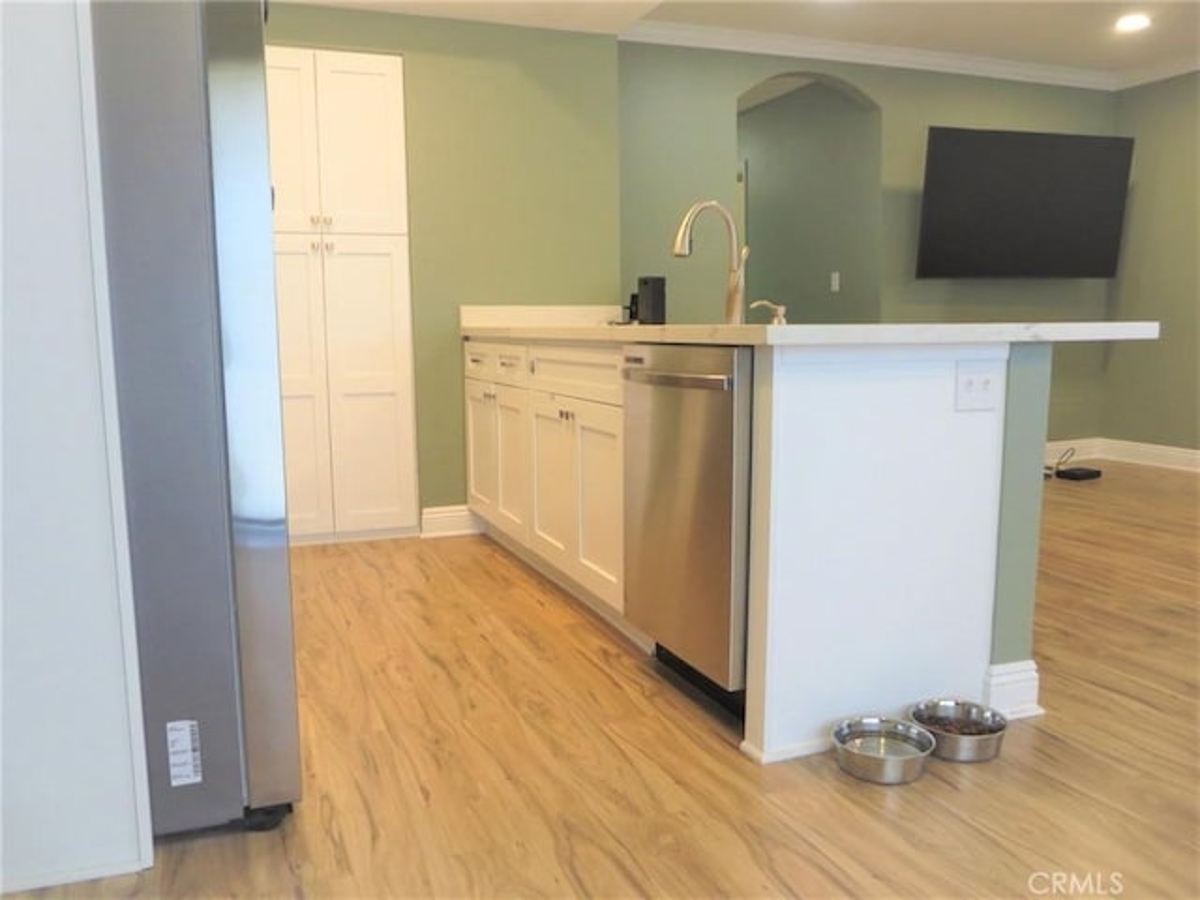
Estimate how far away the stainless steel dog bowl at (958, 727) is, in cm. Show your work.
Opposite edges: (908, 715), (1006, 729)
Real span ≈ 22.5 cm
Span in pixels = √((1006 - 908)² + (729 - 715)²) = 99 px
Focal length ≈ 960 px
Depth = focal length · real span / span in pixels = 960 · 22.5 / 99 = 218.2 cm
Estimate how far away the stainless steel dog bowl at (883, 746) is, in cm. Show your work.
Opposite edges: (832, 738), (934, 750)
Real span ≈ 22.2 cm
Span in pixels = √((934 - 832)² + (750 - 738)²) = 103 px
Depth = focal length · real span / span in pixels = 960 · 22.2 / 103 = 206.9 cm
